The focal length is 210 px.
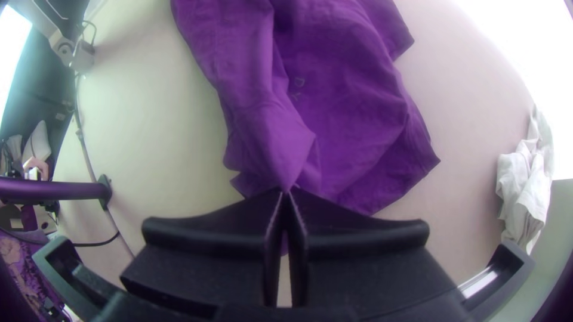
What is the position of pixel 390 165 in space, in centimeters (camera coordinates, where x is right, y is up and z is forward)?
(10.0, -2.8, 18.0)

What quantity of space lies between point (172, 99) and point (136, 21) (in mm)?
259

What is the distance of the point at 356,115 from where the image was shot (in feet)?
0.607

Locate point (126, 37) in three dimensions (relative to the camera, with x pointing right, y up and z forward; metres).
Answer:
(-0.336, 0.209, 0.292)

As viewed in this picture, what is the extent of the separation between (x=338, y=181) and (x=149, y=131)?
256mm

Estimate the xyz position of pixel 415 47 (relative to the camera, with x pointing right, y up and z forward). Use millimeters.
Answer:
(177, 123, 222)

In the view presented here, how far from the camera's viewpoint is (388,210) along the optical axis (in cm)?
19.4

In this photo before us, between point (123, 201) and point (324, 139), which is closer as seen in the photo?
point (324, 139)

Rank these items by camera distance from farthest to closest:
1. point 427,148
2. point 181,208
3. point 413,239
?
point 181,208 → point 427,148 → point 413,239

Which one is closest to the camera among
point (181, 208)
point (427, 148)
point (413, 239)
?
point (413, 239)

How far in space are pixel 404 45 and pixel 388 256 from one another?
0.261 metres

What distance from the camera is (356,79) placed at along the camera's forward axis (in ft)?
0.606

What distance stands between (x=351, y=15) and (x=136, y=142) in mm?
327

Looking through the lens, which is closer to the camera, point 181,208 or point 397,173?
point 397,173

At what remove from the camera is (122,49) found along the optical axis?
0.288 metres

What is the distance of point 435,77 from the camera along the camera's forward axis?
0.698 feet

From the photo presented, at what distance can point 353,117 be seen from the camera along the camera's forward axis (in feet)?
0.611

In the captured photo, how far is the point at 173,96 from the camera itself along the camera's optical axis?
0.249 m

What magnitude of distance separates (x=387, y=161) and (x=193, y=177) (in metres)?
0.216

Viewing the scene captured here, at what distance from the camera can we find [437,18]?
227 mm

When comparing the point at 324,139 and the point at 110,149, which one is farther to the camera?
the point at 110,149

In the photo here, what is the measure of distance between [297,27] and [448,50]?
23.5 cm

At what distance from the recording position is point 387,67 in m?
0.170
